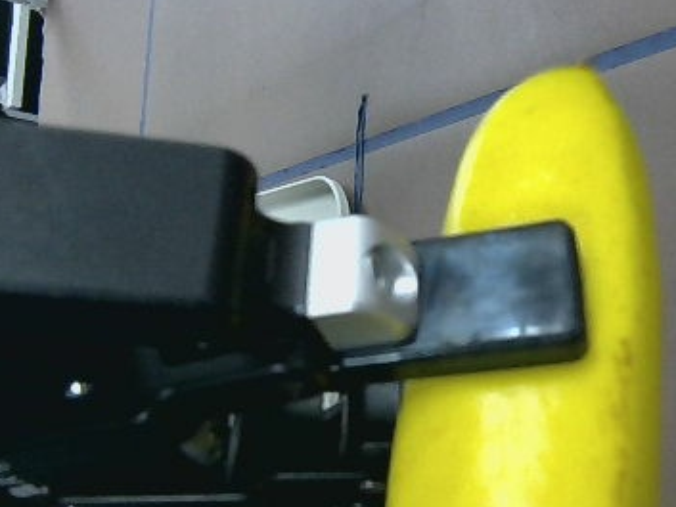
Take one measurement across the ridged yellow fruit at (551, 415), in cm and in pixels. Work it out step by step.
Real span ≈ 3.7 cm
Edges: (403, 408), (657, 421)
Span in the image = √((657 − 403)² + (421 − 408)²) = 254 px
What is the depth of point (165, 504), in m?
0.178
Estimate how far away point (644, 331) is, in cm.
12.3
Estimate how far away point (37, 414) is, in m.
0.140
